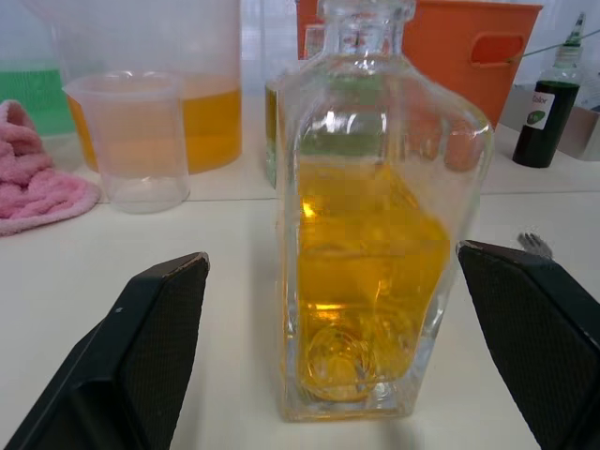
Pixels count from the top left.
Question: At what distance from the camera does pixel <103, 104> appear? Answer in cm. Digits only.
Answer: 24.0

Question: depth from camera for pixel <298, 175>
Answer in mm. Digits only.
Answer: 94

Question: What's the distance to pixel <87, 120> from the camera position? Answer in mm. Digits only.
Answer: 250

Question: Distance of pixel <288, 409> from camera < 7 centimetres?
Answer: Nope.

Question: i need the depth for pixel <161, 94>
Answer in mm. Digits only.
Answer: 253

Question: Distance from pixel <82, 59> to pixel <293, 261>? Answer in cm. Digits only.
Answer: 28.4

